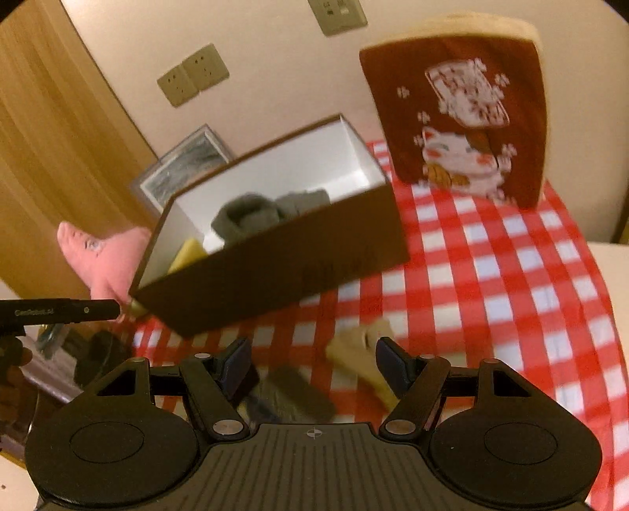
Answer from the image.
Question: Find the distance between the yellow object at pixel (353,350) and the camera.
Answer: Roughly 27.7 cm

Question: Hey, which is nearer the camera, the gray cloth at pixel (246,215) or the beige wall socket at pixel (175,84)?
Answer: The gray cloth

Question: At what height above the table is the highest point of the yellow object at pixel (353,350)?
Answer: Roughly 2.8 cm

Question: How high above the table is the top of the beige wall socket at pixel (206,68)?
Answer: Roughly 32.5 cm

